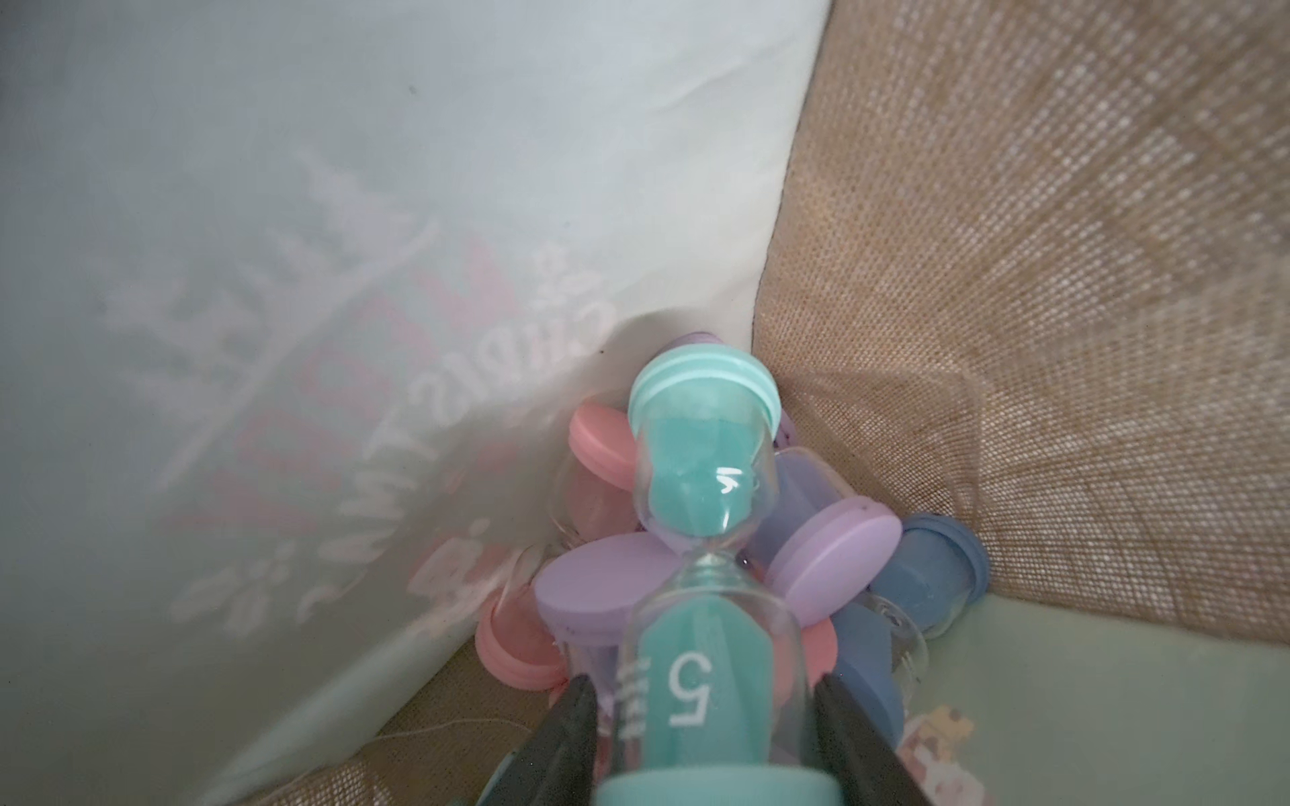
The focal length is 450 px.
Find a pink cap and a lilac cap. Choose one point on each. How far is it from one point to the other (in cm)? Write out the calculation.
Pink cap: at (602, 443), depth ≈ 13.7 cm
Lilac cap: at (835, 552), depth ≈ 12.1 cm
Gap across the image ≈ 7.0 cm
Depth gap = 13.7 - 12.1 = 1.6 cm
Distance = √(gap across the image² + depth gap²) = √(7.0² + 1.6²) = 7.2 cm
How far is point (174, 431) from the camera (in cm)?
6.8
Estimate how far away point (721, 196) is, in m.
0.109
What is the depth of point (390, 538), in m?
0.124
